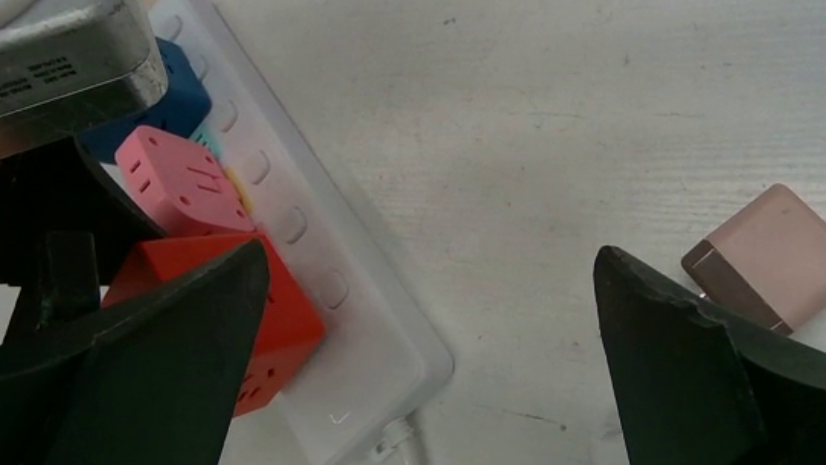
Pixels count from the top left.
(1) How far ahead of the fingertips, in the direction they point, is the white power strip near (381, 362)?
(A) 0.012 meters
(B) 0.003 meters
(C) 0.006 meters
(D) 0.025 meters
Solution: D
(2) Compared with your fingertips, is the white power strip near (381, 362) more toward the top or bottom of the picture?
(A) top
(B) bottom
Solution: B
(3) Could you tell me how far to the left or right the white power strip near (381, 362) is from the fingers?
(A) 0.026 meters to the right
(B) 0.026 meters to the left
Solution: B
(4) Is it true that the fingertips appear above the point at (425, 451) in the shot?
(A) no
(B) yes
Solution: B
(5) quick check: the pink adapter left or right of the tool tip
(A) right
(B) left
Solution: B
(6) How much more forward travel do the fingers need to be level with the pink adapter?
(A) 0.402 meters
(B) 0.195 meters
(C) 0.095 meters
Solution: C
